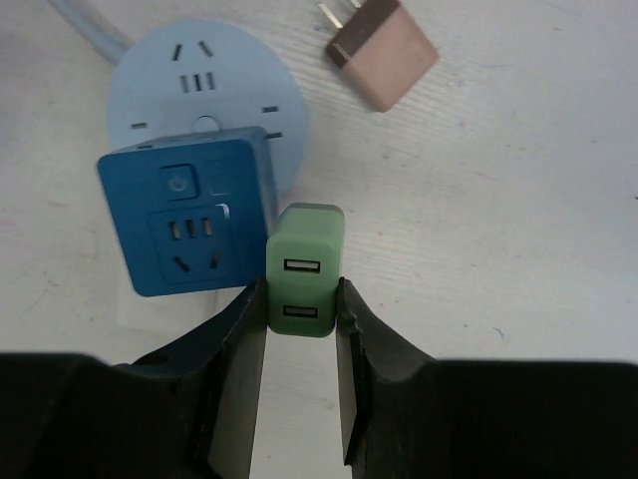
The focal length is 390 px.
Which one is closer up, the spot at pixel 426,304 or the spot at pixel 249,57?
spot at pixel 249,57
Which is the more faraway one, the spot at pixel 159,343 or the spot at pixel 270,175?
spot at pixel 159,343
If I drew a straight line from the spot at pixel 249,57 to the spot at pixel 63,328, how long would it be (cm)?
21.6
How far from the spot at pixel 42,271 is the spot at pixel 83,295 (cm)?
2.8
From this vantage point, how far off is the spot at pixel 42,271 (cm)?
24.7
